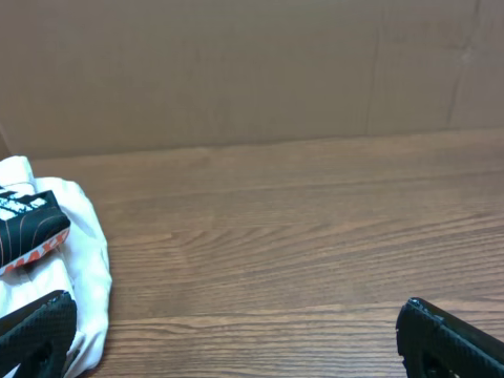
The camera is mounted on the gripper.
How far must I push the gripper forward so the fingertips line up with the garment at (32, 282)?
13.4 cm
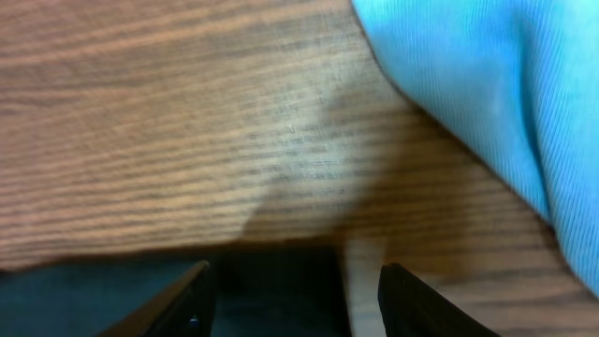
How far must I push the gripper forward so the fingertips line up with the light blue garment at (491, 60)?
1.7 cm
